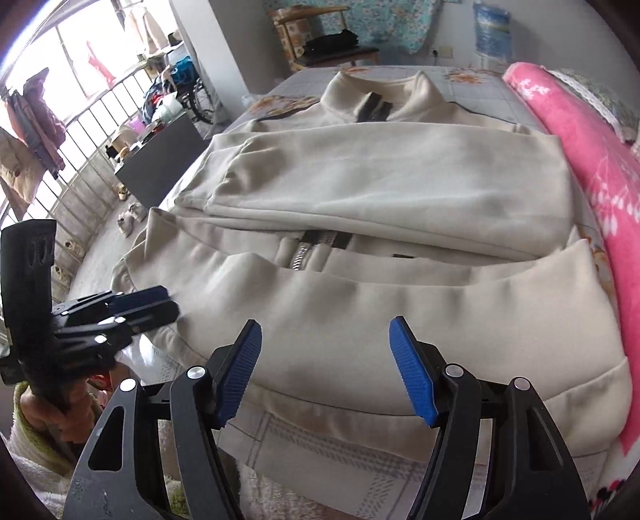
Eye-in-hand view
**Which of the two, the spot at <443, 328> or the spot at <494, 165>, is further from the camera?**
the spot at <494, 165>

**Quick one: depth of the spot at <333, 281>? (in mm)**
169 millimetres

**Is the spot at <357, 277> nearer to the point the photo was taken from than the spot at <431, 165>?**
yes

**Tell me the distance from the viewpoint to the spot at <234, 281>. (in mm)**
184 millimetres

